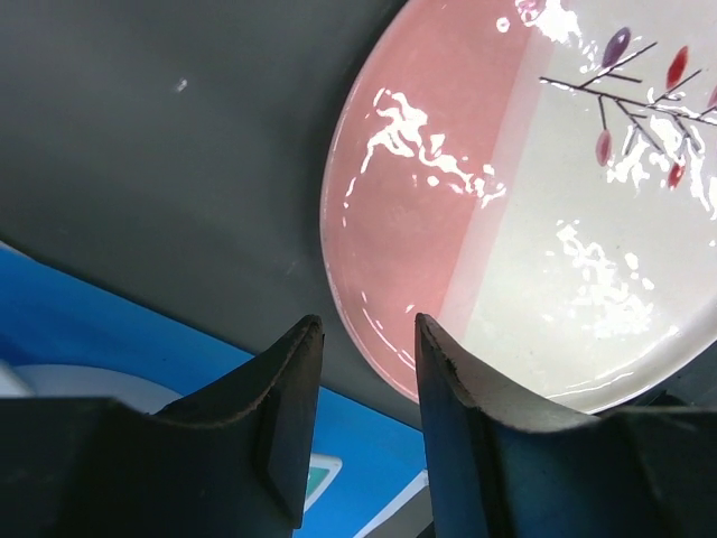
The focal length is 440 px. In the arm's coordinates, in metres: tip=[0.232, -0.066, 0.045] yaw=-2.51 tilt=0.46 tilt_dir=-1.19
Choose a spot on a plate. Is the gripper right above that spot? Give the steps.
Plate: at (519, 193)
Where the gripper would land: (360, 294)
Error right in the image: about 0.060 m
Error up in the image: about 0.037 m
Image right, in the arm's axes = (cos(yaw), sin(yaw)) = (cos(-2.51), sin(-2.51)) = (-0.807, -0.590)
Image up, in the arm's axes = (-sin(yaw), cos(yaw)) = (0.590, -0.807)
Move = error right * image right + error up * image up = 0.060 * (-0.807, -0.590) + 0.037 * (0.590, -0.807) = (-0.027, -0.065) m
Target = tip + move = (0.232, -0.066) + (-0.027, -0.065) = (0.205, -0.131) m
Length of the move = sqrt((-0.027)^2 + (-0.065)^2) = 0.070 m
Lined up (within 0.02 m)? 0.070 >= 0.02, so no
